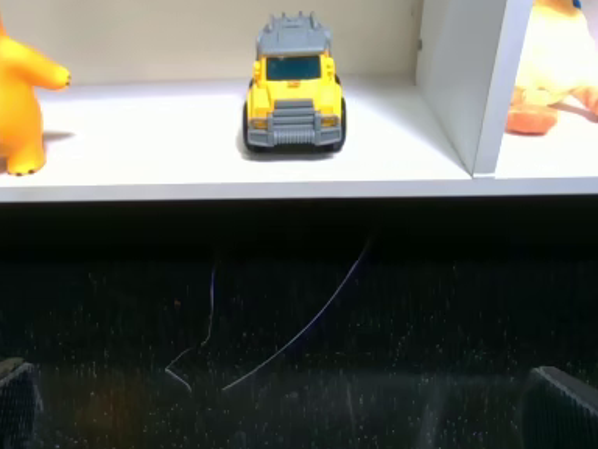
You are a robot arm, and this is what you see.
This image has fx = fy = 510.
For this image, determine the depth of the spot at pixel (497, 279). 0.376 m
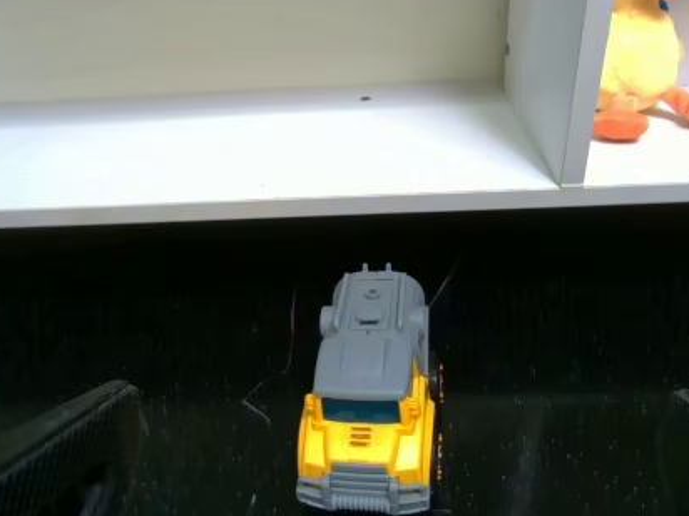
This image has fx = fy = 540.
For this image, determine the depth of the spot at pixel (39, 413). 0.310 m
